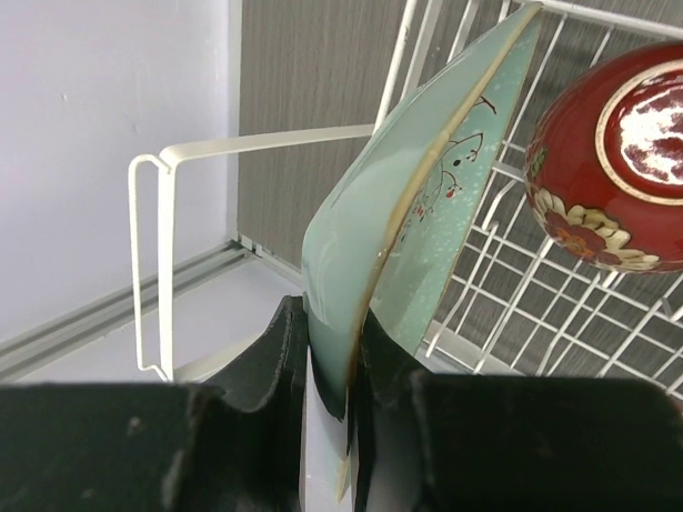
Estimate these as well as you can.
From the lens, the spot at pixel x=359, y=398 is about 8.7 centimetres away.
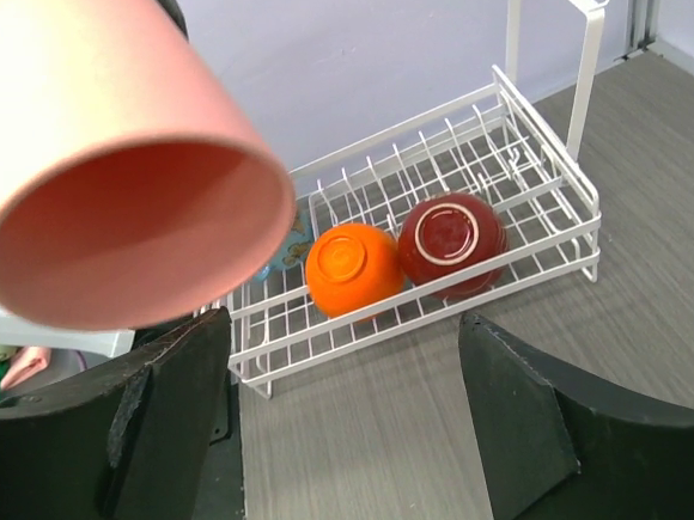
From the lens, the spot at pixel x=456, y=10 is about 65.3 centimetres away.
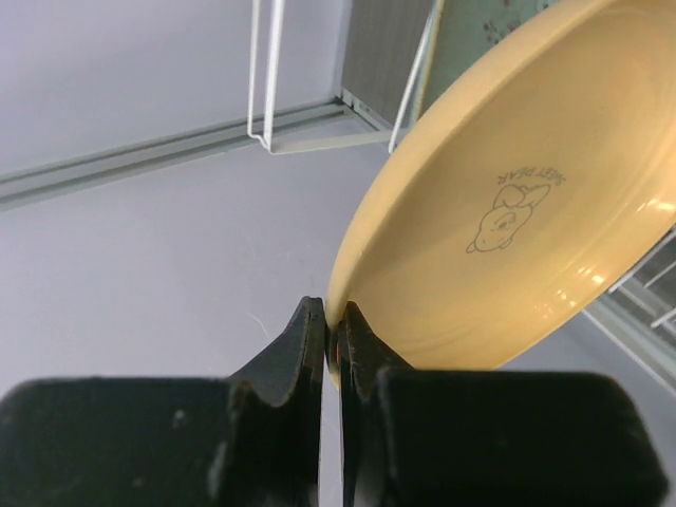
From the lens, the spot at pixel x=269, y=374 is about 7.9 centimetres away.
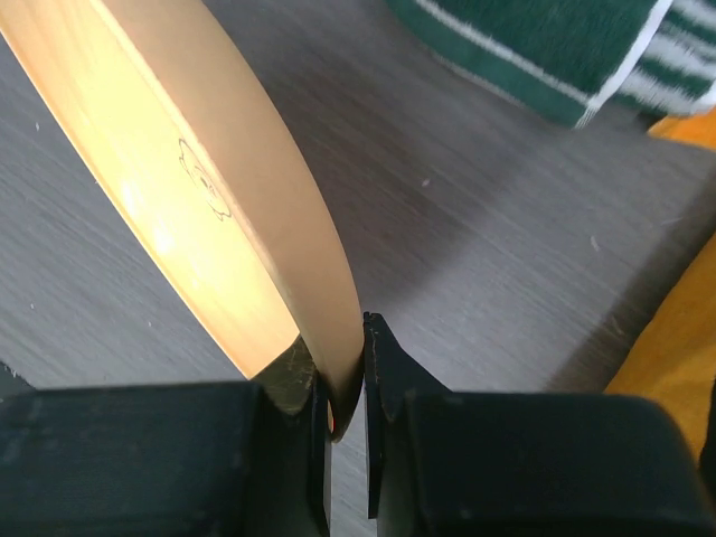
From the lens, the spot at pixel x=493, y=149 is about 23.2 centimetres away.
